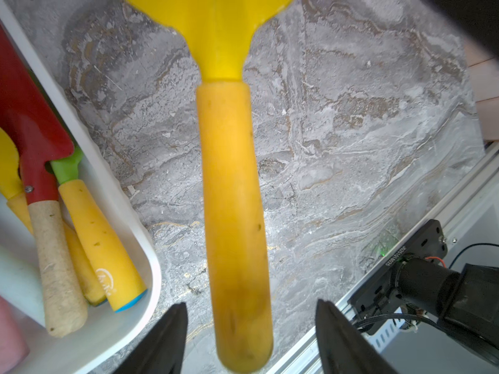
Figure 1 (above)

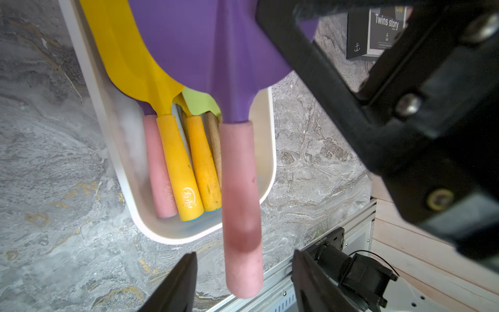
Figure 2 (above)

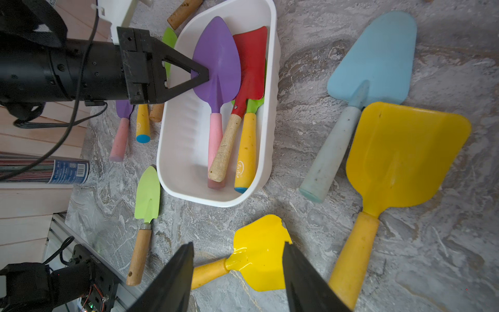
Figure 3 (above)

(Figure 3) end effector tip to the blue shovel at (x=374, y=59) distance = 227 millimetres
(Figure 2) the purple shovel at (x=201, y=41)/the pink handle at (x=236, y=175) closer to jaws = the pink handle
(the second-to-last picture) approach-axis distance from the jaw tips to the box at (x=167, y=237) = 53 millimetres
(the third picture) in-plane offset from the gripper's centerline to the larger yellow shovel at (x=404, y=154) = 156 millimetres right; 14 millimetres up
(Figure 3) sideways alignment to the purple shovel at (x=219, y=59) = 31 millimetres left
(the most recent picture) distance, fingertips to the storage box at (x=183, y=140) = 223 millimetres
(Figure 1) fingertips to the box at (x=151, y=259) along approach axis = 49 millimetres
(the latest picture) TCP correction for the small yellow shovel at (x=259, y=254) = 24 millimetres right; 117 millimetres down
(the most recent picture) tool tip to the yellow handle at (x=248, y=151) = 141 millimetres
